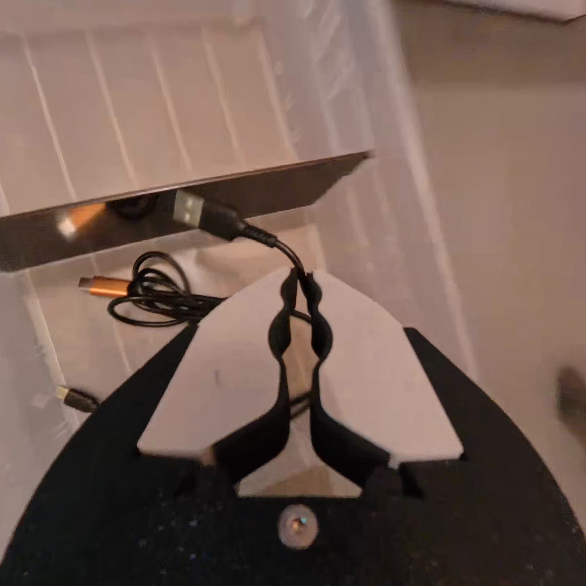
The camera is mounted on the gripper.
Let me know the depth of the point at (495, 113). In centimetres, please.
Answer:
27.6 cm
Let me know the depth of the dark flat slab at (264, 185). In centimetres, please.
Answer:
16.6 cm
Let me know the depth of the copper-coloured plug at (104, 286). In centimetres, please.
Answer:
19.4 cm
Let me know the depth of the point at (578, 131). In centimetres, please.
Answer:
29.7 cm
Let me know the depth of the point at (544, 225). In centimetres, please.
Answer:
28.4 cm
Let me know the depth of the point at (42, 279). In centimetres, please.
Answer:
19.5 cm
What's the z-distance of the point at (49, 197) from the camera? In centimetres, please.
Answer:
19.8 cm
